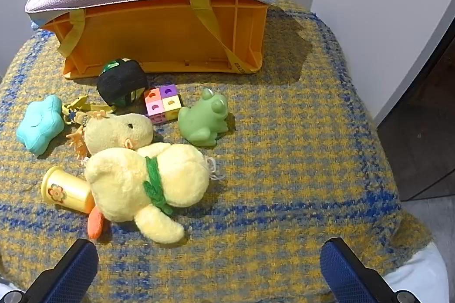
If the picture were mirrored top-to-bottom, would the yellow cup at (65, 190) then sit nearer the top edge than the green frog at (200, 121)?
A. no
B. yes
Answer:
B.
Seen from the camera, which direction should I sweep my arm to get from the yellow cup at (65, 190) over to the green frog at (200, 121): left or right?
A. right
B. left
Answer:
A.
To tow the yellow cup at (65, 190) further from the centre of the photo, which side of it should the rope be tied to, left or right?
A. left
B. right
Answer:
A.
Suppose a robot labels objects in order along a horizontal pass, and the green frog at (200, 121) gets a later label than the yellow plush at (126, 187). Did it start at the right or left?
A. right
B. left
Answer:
B.
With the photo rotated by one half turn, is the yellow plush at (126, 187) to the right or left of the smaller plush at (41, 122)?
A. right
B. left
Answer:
B.
